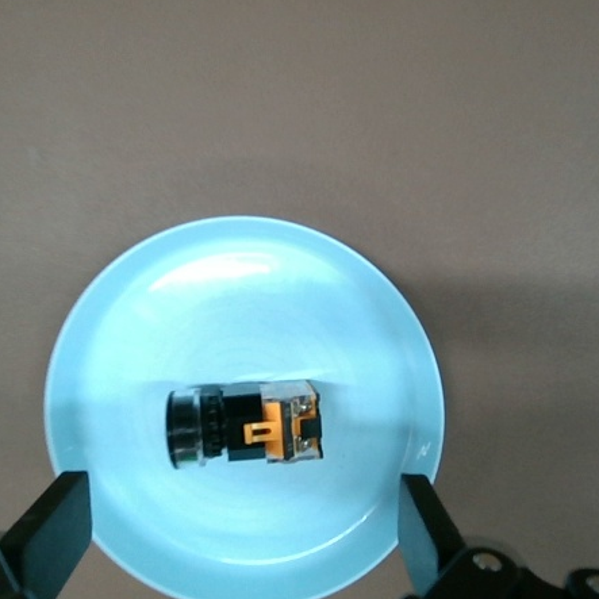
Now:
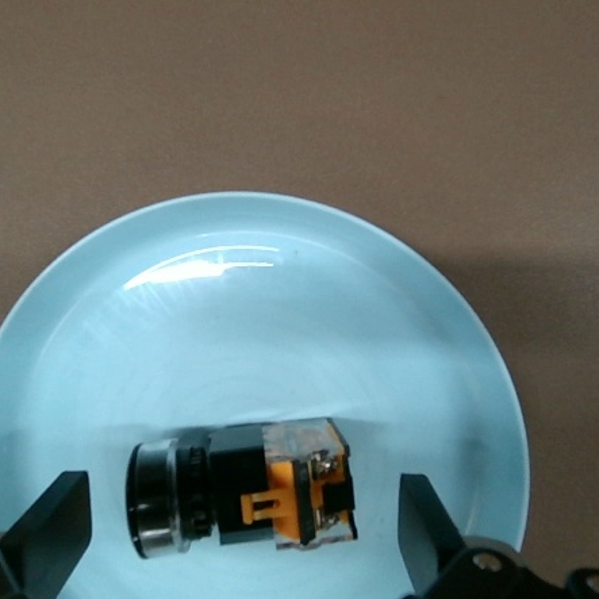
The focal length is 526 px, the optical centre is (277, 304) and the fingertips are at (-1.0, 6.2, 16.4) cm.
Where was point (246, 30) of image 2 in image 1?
[257, 97]
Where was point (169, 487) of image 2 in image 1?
[195, 419]
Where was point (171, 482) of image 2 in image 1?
[196, 416]
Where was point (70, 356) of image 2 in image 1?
[121, 330]
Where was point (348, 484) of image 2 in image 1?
[318, 420]
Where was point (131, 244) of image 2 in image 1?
[170, 250]
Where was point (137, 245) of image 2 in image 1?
[174, 251]
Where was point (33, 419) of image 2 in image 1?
[92, 376]
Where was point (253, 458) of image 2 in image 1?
[253, 400]
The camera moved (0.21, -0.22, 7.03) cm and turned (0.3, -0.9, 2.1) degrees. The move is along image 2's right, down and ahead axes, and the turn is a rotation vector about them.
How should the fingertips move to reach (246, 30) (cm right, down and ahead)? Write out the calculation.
Match in image 1: (257, 97)
Lens distortion: small
Corrected for the turn = (257, 97) rotated by (-0.3, 0.9, -2.1) degrees = (258, 101)
Disparity in y = 101 - 30 = 71 px
Pixels from centre = 101 - 304 = -203 px
Depth = (focal length * move down - pixels from centre * move ahead) / disparity = (526 * (-0.22) - (-203) * 7.03) / 71 = (-115.72 - (-1427.09)) / 71 = 1311.37 / 71 = 18.5 cm
Right of the camera = (x - centre x) * depth / focal length = (246 - 277) * 18.5 / 526 = -1.1 cm
Down from the camera = (y - centre y) * depth / focal length = (30 - 304) * 18.5 / 526 = -9.6 cm
Offset = (right, down, depth) - fingertips = (-1.1, -9.6, 18.5) - (-1.0, 6.2, 16.4) = (-0.1, -15.8, 2.1) cm
Between the fingers? no
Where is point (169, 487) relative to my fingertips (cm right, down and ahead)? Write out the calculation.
Match in image 1: (195, 419)
Lens distortion: small
Corrected for the turn = (195, 419) rotated by (-0.3, 0.9, -2.1) degrees = (208, 424)
Disparity in y = 424 - 487 = -63 px
Pixels from centre = 424 - 304 = 120 px
Depth = (focal length * move down - pixels from centre * move ahead) / disparity = (526 * (-0.22) - 120 * 7.03) / (-63) = (-115.72 - 843.6) / (-63) = -959.32 / (-63) = 15.2 cm
Right of the camera = (x - centre x) * depth / focal length = (169 - 277) * 15.2 / 526 = -3.1 cm
Down from the camera = (y - centre y) * depth / focal length = (487 - 304) * 15.2 / 526 = 5.3 cm
Offset = (right, down, depth) - fingertips = (-3.1, 5.3, 15.2) - (-1.0, 6.2, 16.4) = (-2.1, -0.9, -1.2) cm
Between the fingers? maybe
